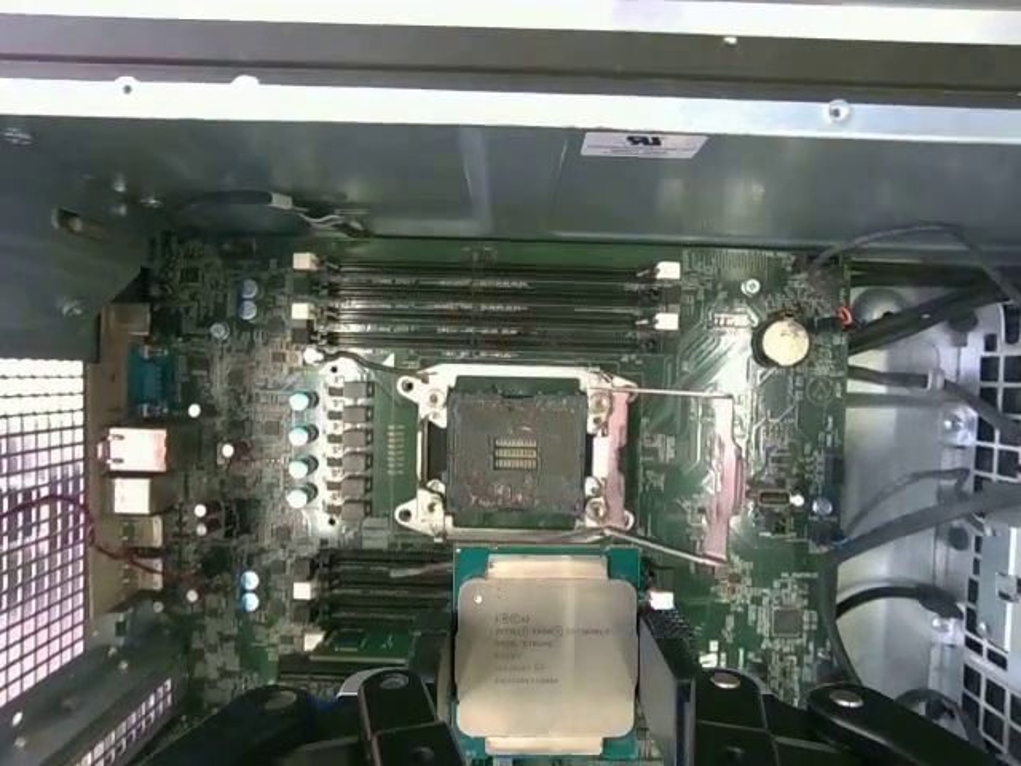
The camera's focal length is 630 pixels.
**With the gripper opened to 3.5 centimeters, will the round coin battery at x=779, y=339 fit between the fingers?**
Yes.

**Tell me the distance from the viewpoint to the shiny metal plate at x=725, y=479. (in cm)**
Estimated at 27 centimeters.

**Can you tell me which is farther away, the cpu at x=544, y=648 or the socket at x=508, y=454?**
The socket is further away.

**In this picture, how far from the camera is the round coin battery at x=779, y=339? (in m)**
Close to 0.27 meters.

